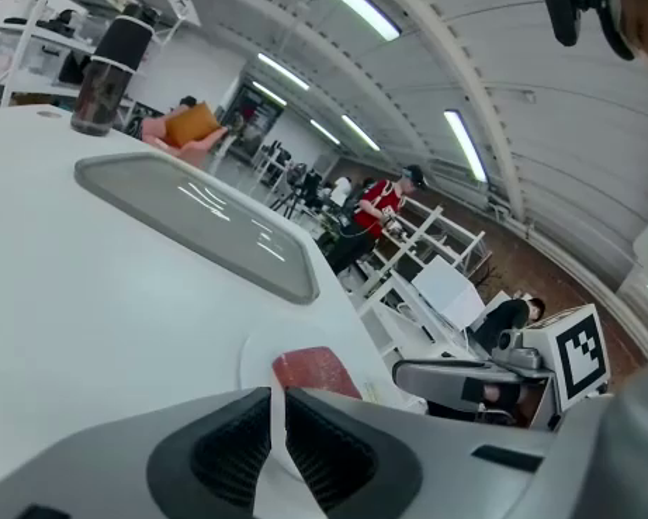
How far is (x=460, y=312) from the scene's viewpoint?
1202mm

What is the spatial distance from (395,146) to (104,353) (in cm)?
549.7

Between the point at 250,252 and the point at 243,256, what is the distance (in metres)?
0.022

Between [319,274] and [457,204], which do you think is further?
[457,204]

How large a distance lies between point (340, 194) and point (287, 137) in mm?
3148

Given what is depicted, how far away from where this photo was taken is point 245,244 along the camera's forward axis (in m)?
0.288

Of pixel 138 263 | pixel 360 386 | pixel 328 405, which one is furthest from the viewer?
pixel 360 386

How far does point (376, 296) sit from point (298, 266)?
1123 millimetres

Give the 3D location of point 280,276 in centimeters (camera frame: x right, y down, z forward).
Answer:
(-5.8, 2.3, 28.1)

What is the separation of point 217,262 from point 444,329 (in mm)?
1155

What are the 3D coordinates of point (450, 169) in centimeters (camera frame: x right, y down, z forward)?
(239.3, -168.2, 371.7)

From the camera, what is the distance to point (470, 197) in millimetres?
3655

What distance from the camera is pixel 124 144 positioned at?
0.287 meters

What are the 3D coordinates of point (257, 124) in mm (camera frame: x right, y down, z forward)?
(-1626, -3664, 5062)

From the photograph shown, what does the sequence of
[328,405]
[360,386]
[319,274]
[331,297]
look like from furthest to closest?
[319,274]
[331,297]
[360,386]
[328,405]

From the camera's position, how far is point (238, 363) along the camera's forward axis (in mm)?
132

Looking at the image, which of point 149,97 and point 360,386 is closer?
point 360,386

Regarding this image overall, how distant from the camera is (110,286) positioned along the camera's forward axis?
10.0 centimetres

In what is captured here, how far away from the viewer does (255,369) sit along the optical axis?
135 millimetres

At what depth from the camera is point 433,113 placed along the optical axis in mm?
2887

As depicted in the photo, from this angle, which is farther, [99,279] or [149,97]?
[149,97]

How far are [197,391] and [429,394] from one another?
0.180 metres

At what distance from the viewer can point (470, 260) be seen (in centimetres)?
338.1
